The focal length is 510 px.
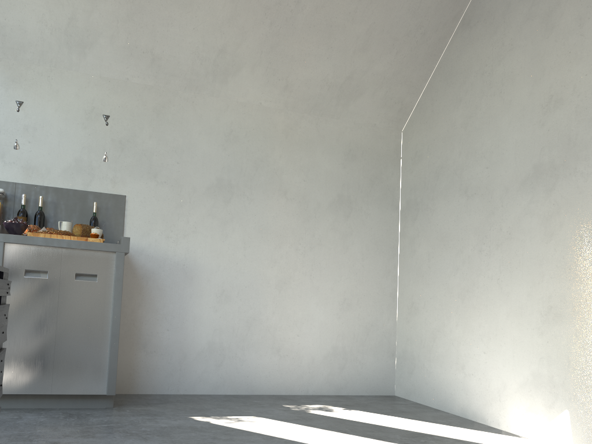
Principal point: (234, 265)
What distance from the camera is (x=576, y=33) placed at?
9.80 feet

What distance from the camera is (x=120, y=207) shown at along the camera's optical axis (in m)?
3.79

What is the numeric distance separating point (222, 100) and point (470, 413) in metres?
2.99

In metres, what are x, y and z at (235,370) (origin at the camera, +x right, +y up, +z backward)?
(0.01, -0.84, -4.00)

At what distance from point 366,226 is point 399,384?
139cm

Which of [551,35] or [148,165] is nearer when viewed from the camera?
[551,35]

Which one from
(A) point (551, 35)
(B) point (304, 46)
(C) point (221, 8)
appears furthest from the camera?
(B) point (304, 46)

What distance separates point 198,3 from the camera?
357cm

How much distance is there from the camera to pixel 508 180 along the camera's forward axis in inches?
134

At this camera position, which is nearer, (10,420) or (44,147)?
(10,420)

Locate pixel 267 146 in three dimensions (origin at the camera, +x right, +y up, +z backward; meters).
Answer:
(0.29, 0.98, -4.18)

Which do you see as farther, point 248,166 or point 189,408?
point 248,166

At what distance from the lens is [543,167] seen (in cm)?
314

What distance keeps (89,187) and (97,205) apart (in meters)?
0.15

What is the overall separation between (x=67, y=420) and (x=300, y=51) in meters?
3.12

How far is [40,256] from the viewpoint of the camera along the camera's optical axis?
10.2ft

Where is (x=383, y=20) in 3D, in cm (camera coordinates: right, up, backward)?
(116, 187, -386)

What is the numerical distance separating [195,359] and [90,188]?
1504 mm

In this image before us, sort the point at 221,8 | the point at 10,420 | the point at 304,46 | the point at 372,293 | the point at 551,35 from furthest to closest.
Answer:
1. the point at 372,293
2. the point at 304,46
3. the point at 221,8
4. the point at 551,35
5. the point at 10,420

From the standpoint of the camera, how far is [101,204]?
375 centimetres

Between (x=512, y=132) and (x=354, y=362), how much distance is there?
213cm

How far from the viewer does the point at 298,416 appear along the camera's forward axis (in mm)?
3337

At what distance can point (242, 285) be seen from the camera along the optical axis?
405 centimetres
